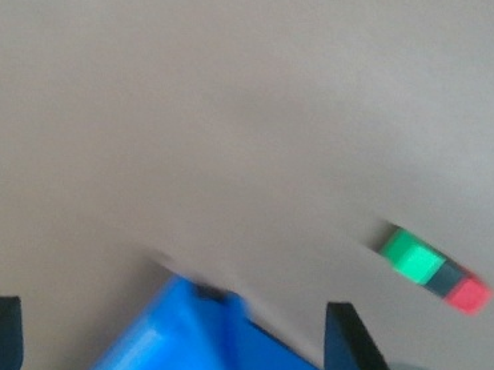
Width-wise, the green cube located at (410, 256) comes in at 4 cm.
